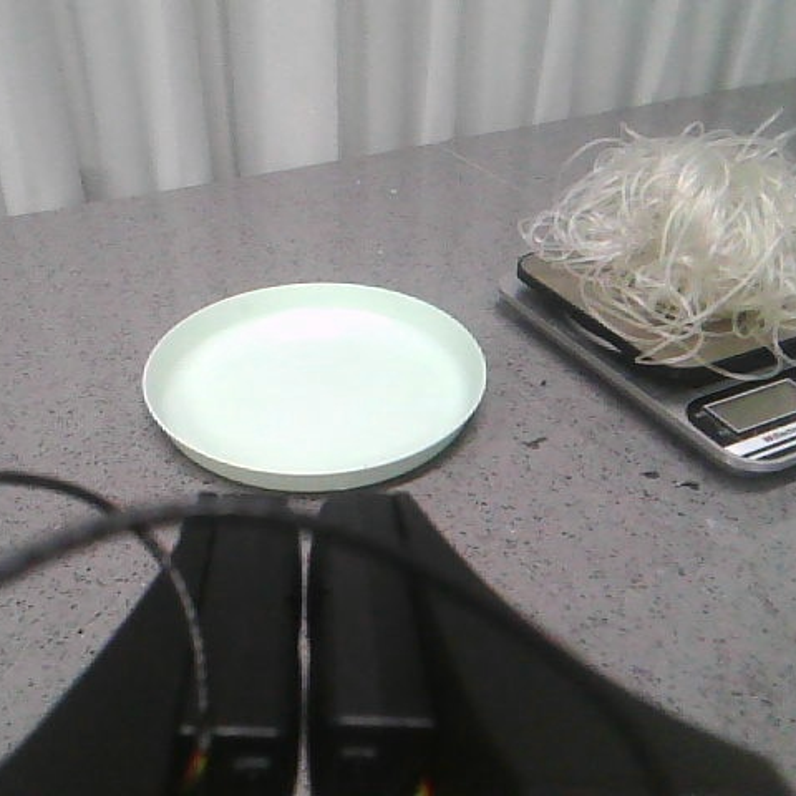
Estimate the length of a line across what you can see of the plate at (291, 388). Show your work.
Actual span ≈ 17.8 cm
Opposite edges: (143, 388), (483, 388)
Apparent span = 483 − 143 = 340 px
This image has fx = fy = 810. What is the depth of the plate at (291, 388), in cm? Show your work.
Distance = focal length × actual span ÷ apparent span = 810 × 17.8 ÷ 340 = 42.4 cm
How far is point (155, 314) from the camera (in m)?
0.536
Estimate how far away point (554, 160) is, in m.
0.753
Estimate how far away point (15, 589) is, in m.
0.343
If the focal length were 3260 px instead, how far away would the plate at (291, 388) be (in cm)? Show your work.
Distance = focal length × actual span ÷ apparent span = 3260 × 17.8 ÷ 340 = 170.7 cm
